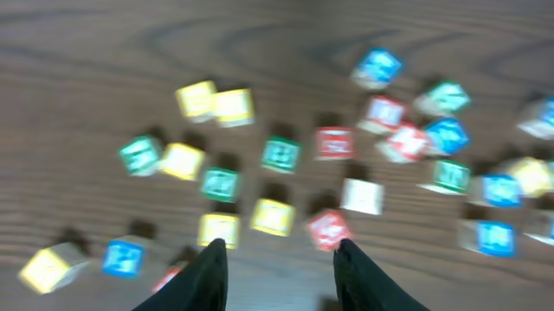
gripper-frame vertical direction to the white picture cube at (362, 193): down
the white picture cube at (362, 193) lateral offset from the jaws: right 8 centimeters
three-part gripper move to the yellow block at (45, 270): left 22 centimeters, down 14 centimeters and forward 11 centimeters
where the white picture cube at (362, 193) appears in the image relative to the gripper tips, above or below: above
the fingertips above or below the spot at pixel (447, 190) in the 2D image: below
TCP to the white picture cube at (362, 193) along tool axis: 16 centimeters
